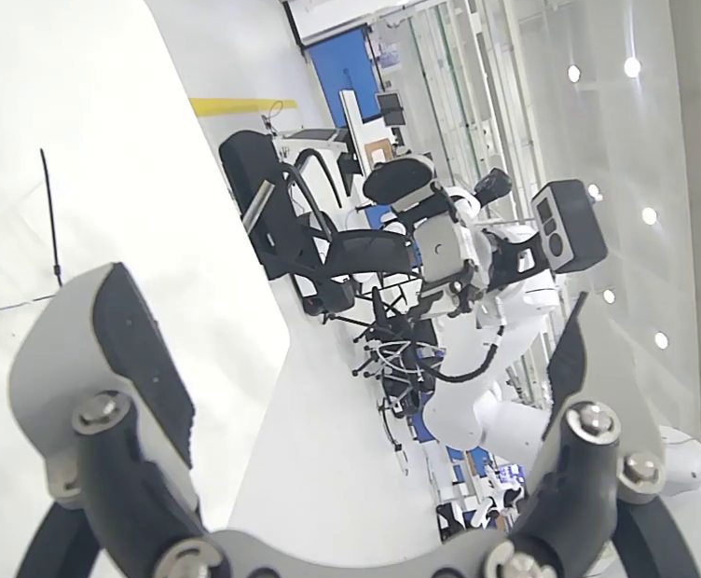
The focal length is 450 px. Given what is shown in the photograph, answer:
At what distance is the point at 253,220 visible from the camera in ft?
4.097

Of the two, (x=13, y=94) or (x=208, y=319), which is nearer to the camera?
(x=13, y=94)

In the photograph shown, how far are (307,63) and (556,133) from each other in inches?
128.40

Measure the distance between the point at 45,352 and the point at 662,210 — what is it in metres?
5.492

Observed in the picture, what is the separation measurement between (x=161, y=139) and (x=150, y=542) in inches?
23.39

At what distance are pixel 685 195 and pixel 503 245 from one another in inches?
190.52

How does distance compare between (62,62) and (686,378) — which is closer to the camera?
(62,62)

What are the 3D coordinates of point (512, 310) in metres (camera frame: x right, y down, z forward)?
(0.159, 0.021, 0.435)

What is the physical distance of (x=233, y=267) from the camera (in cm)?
67.8

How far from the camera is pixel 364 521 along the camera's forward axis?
301.8 cm

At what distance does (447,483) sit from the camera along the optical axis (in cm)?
505.4

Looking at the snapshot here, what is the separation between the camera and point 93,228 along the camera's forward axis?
0.402 meters

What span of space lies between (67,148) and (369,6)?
461.0cm

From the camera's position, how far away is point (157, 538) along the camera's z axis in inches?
2.66

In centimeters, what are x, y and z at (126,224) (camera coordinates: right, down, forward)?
(-22.9, -6.7, 45.1)

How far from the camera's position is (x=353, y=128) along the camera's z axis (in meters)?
2.311

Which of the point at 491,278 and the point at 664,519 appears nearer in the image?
the point at 664,519

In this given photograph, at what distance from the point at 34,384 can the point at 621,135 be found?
5.635 m

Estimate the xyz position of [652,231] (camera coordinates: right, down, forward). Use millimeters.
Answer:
(3236, -615, 4638)

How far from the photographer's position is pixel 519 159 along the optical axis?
5.730 meters

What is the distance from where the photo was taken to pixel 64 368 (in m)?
0.082

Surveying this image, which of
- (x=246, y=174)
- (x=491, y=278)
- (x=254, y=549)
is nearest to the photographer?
(x=254, y=549)

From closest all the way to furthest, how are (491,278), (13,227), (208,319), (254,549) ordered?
(254,549)
(13,227)
(491,278)
(208,319)
